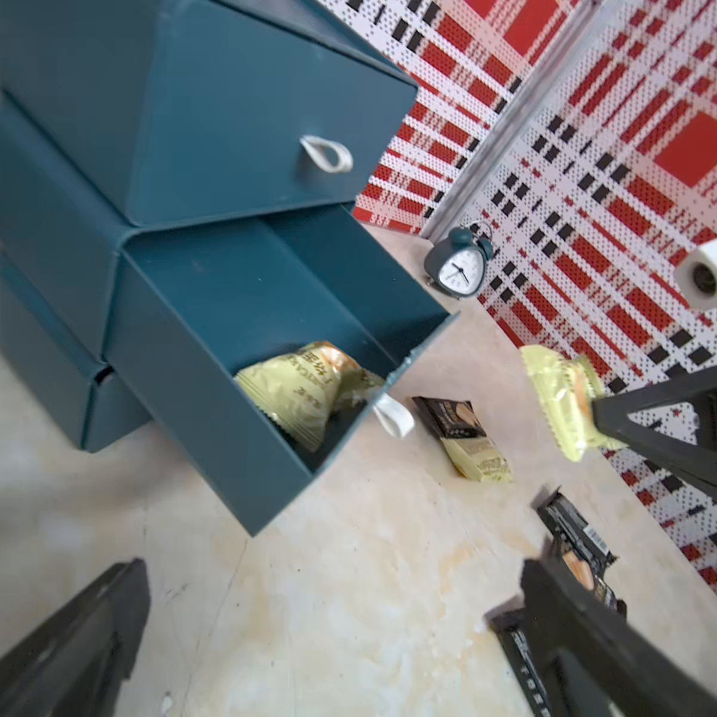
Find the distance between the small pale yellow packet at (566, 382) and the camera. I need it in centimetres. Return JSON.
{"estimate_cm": 19.5}
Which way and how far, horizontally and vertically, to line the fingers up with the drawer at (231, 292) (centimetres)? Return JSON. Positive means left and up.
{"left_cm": 6.6, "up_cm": 0.2}
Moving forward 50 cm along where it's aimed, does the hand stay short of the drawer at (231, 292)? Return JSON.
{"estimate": false}
